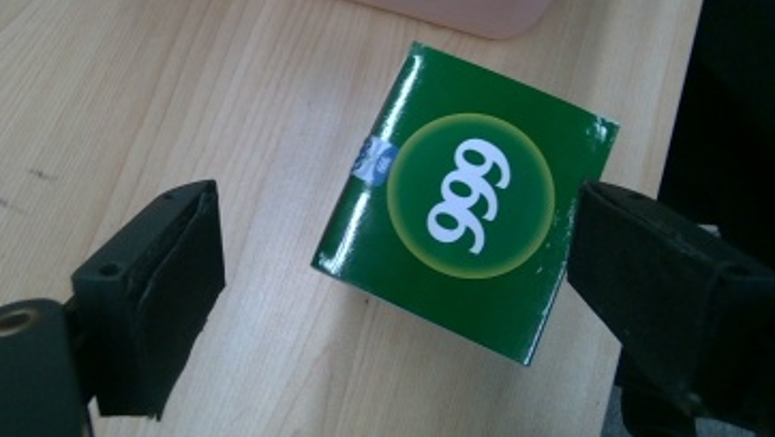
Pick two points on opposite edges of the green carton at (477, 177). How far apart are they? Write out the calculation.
Real size ≈ 8.5 cm
Endpoints: (419, 314), (519, 82)
Apparent size = sqrt((519 - 419)^2 + (314 - 82)^2) = 253 px
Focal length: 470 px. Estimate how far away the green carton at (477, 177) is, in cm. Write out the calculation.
Distance = focal length * real size / apparent size = 470 * 8.5 / 253 = 15.8 cm
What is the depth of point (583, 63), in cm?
23.9
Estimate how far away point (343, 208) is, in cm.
15.4
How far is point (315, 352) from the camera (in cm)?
22.1
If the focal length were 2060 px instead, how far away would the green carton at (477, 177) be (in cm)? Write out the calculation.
Distance = focal length * real size / apparent size = 2060 * 8.5 / 253 = 69.2 cm
